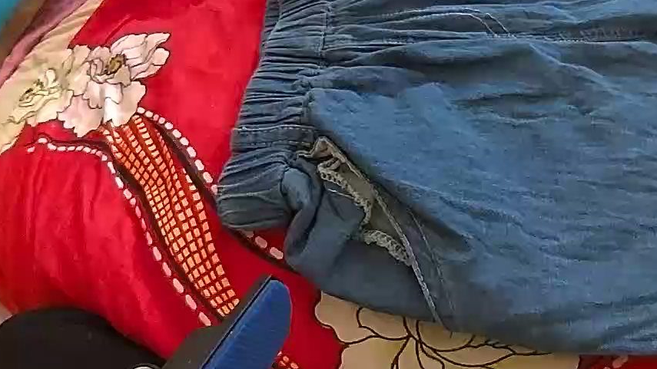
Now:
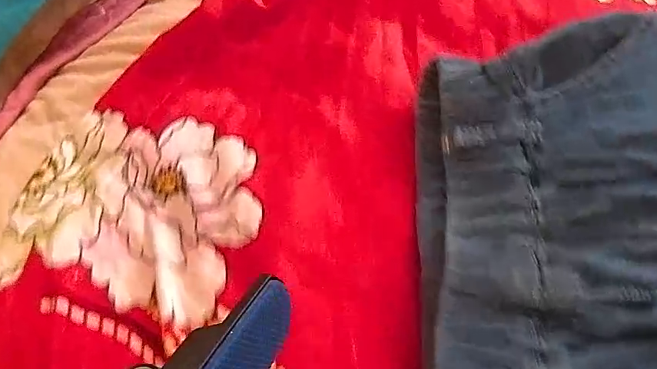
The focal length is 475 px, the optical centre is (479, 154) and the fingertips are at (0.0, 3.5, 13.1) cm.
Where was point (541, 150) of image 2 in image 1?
out of view
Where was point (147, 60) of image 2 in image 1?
[101, 10]
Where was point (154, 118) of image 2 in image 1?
[107, 40]
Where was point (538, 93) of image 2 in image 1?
out of view
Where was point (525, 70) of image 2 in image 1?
out of view
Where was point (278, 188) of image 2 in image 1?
[181, 44]
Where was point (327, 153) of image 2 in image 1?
[213, 22]
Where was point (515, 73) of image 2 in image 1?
out of view
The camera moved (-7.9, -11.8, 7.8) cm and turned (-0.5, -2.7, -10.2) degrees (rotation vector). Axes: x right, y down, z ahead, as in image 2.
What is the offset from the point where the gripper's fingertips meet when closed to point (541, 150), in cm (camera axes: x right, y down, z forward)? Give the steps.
In image 1: out of view, so can't triangulate
Estimated depth ~ 19.6 cm
Right of the camera = (x - centre x) * depth / focal length = (541 - 479) * 19.6 / 475 = 2.6 cm
Down from the camera = (y - centre y) * depth / focal length = (150 - 154) * 19.6 / 475 = -0.2 cm
Offset = (right, down, depth) - fingertips = (2.6, -0.2, 19.6) - (0.0, 3.5, 13.1) = (2.6, -3.7, 6.5) cm
Between the fingers? no
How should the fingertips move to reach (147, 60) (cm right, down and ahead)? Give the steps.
In image 1: (101, 10)
Lens distortion: too large to triangulate
Estimated depth ~ 21.3 cm
Right of the camera ~ -18.5 cm
Down from the camera ~ -5.2 cm
Offset = (right, down, depth) - fingertips = (-18.5, -5.2, 21.3) - (0.0, 3.5, 13.1) = (-18.5, -8.7, 8.2) cm
Between the fingers? no
